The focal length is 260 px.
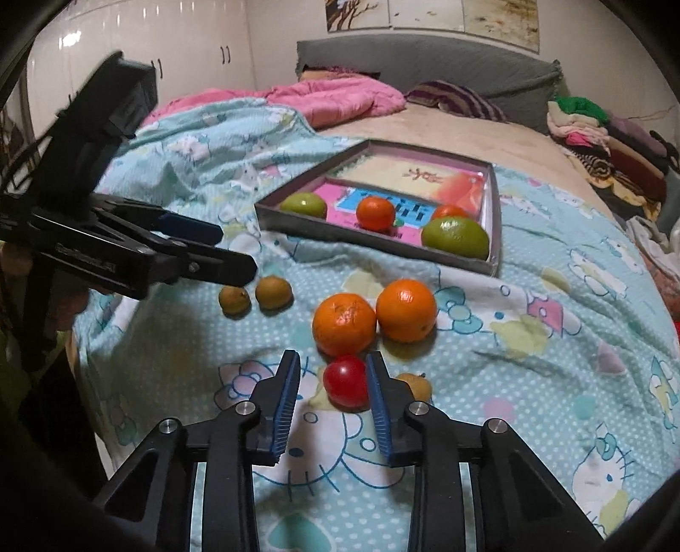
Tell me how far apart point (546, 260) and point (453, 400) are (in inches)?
7.01

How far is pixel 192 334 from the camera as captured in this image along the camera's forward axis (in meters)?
0.168

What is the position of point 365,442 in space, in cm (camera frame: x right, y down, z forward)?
(1.6, 7.7, 11.8)

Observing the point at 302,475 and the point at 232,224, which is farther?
the point at 232,224

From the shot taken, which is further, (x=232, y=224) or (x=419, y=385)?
(x=232, y=224)

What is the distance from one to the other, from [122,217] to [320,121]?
659 millimetres

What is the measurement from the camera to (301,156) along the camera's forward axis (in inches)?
14.97

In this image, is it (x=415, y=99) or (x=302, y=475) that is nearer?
(x=302, y=475)

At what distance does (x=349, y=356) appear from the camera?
0.146 meters

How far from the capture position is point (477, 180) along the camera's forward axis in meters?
0.327

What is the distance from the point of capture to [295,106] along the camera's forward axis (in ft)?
1.833

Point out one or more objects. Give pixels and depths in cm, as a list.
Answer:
- pink blanket [340,98]: 74.0 cm
- small red fruit [345,382]: 13.4 cm

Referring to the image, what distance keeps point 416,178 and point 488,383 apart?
284 millimetres

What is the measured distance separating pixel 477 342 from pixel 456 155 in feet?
1.183

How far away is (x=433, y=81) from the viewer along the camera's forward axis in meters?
1.139

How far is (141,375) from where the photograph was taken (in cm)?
14.2

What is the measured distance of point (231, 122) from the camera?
45.6cm

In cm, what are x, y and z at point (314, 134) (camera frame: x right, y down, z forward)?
(-5.0, -37.6, 55.1)
